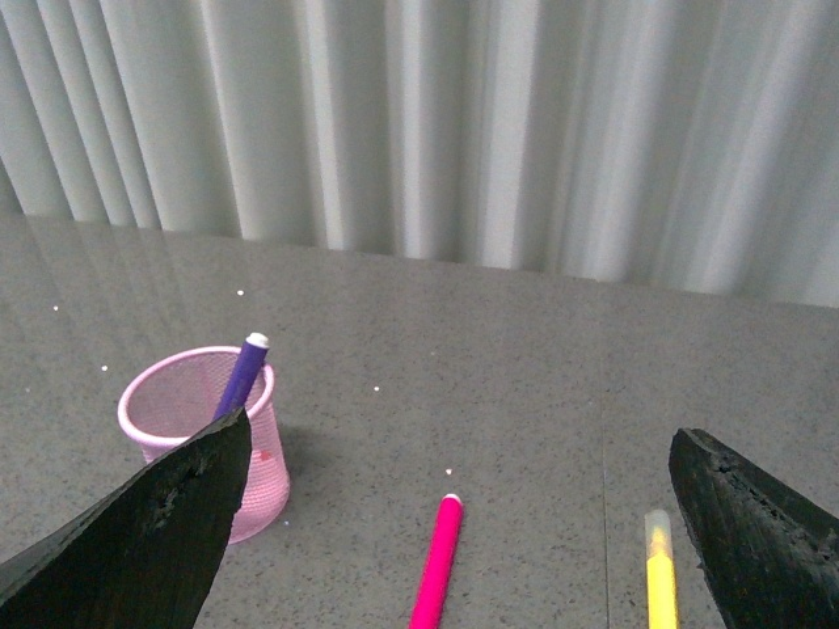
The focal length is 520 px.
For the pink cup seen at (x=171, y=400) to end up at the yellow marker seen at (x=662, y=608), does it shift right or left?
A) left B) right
B)
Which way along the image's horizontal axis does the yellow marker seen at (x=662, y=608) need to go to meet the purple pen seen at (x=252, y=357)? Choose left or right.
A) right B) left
B)
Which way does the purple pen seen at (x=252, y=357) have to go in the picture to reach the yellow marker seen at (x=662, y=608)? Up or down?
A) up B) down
B)
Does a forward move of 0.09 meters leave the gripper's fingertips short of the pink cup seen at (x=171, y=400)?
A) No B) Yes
B)
